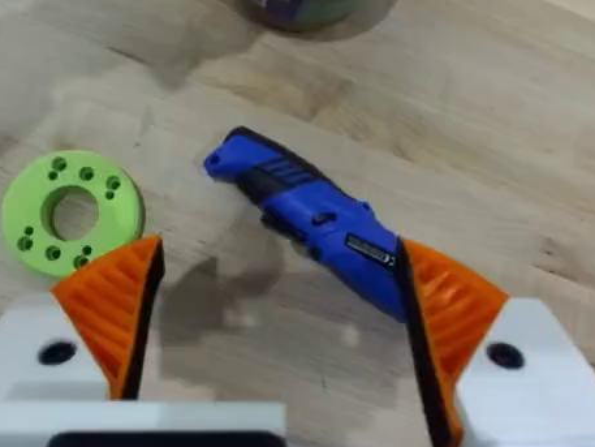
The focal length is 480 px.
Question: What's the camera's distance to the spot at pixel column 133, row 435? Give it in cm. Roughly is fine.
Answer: About 9 centimetres.

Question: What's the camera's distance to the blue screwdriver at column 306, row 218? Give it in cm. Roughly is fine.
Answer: About 32 centimetres.

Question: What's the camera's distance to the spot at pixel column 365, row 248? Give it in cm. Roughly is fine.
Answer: About 32 centimetres.

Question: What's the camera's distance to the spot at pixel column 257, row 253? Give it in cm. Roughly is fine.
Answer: About 35 centimetres.

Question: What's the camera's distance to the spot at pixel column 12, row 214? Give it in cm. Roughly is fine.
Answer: About 31 centimetres.

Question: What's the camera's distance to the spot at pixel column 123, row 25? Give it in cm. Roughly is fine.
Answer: About 35 centimetres.

